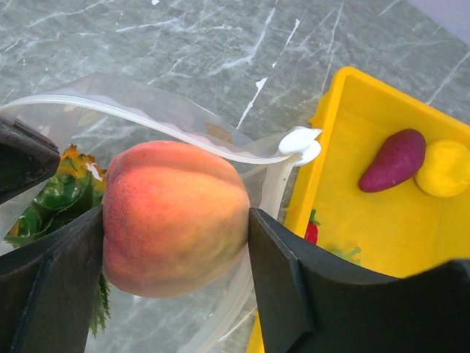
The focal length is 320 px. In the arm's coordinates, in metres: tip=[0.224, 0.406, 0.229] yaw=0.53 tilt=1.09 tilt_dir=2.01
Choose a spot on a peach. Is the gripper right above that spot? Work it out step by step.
Peach: pixel (175, 196)
Where the gripper would land: (179, 215)
Error right in the picture ≈ -0.004 m
Error up in the picture ≈ 0.005 m
Picture right, in the arm's axes = (cos(yaw), sin(yaw)) = (cos(0.53), sin(0.53)) = (0.863, 0.506)
Picture up, in the arm's axes = (-sin(yaw), cos(yaw)) = (-0.506, 0.863)
Move = error right × picture right + error up × picture up = -0.004 × (0.863, 0.506) + 0.005 × (-0.506, 0.863) = (-0.006, 0.002) m
Goal = tip + move = (0.224, 0.406) + (-0.006, 0.002) = (0.218, 0.408) m
Distance to move = √((-0.006)² + 0.002²) = 0.006 m
Lined up (within 0.02 m)? 0.006 < 0.02, so yes
